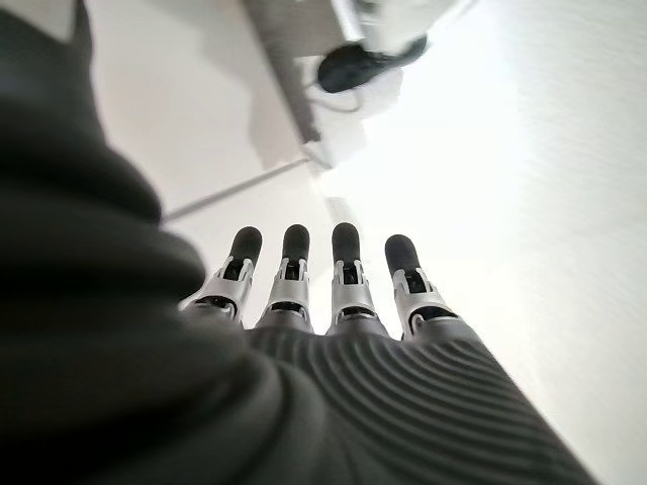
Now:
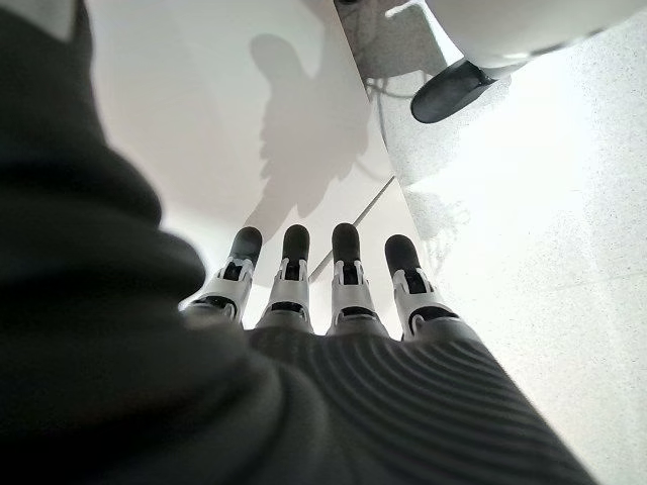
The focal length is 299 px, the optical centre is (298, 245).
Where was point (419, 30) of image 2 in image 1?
[327, 18]
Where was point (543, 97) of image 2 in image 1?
[441, 86]
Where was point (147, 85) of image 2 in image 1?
out of view
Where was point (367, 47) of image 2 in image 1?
[279, 33]
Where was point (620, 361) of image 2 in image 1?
[523, 330]
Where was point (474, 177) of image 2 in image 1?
[386, 164]
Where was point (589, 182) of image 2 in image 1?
[484, 165]
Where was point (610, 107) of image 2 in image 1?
[498, 95]
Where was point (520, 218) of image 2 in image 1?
[428, 202]
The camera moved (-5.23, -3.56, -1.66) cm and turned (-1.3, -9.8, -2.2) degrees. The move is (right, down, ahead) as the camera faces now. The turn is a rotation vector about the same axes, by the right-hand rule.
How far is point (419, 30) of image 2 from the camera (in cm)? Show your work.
In image 1: (327, 18)
Lens distortion: small
With the camera's turn undone = (327, 18) rotated by (1.3, 9.8, 2.2) degrees = (391, 1)
Parallax in y = 1 − 30 = -29 px
Pixels from centre = 1 − 245 = -244 px
Depth = (focal length × move down − pixels from centre × move ahead) / parallax = (299 × (-3.56) − (-244) × (-1.66)) / (-29) = (-1064.44 − 405.04) / (-29) = -1469.48 / (-29) = 50.7 cm
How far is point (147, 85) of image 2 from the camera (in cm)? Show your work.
In image 1: out of view, so can't triangulate
Depth by eye ≈ 16.2 cm
